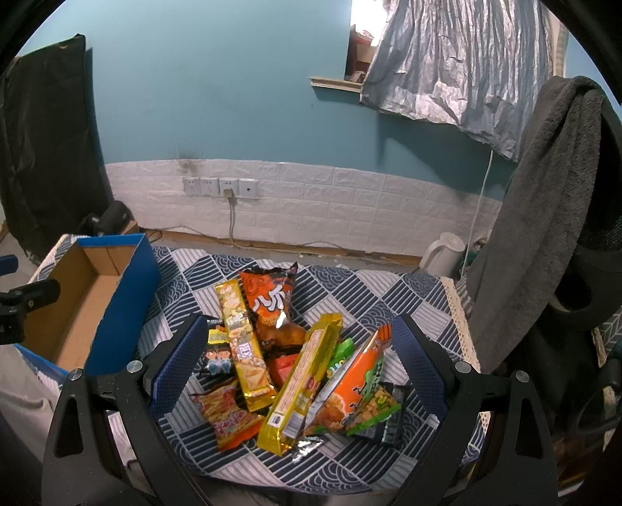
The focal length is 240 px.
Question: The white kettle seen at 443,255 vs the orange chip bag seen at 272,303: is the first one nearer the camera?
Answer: no

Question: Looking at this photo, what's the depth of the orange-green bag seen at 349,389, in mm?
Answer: The orange-green bag seen at 349,389 sits 233 millimetres from the camera.

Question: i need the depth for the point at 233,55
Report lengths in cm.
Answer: The z-distance from the camera to the point at 233,55 is 57.7 centimetres.

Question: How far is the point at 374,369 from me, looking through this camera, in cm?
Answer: The depth of the point at 374,369 is 24.9 centimetres.

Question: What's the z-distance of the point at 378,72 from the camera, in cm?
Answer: The camera is separated from the point at 378,72 by 52.8 centimetres.

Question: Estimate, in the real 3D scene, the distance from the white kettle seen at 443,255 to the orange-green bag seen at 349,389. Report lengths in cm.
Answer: The direct distance between the white kettle seen at 443,255 and the orange-green bag seen at 349,389 works out to 80.0 centimetres.

